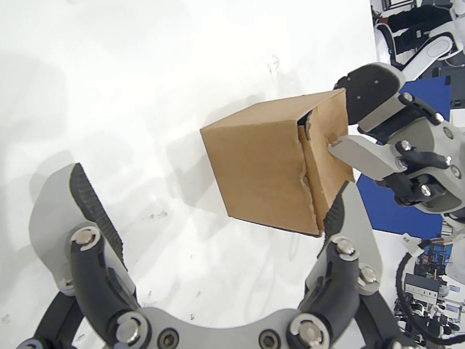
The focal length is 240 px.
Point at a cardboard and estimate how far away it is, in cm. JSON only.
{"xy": [276, 172], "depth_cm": 15.3}
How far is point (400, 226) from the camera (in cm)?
93.0
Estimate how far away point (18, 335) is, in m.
0.110
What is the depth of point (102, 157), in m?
0.135
